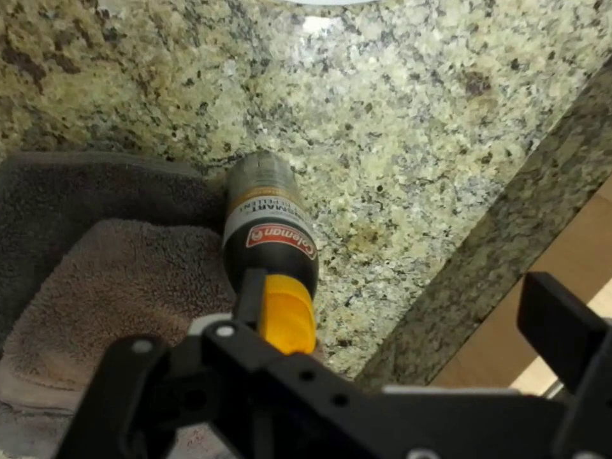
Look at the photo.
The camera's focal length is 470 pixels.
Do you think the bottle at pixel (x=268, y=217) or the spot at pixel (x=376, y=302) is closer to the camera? the bottle at pixel (x=268, y=217)
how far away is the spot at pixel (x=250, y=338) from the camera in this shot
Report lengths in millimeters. about 113 mm
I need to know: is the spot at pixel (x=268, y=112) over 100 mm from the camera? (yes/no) yes
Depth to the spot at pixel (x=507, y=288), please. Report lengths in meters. about 0.348 m
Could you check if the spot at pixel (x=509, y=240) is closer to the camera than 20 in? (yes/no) yes
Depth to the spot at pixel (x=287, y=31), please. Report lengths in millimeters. about 327 mm
